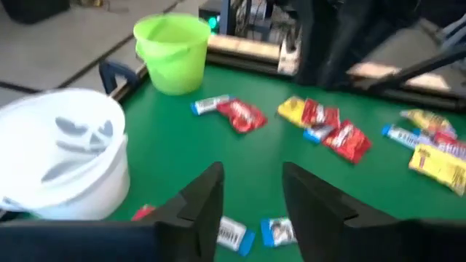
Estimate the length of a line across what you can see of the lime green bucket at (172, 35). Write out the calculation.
True size ~ 13.0 cm
Opposite edges: (137, 54), (205, 54)
Apparent size = 205 - 137 = 68 px
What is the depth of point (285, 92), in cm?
53.7
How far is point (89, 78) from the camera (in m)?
2.015
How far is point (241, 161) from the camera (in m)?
0.386
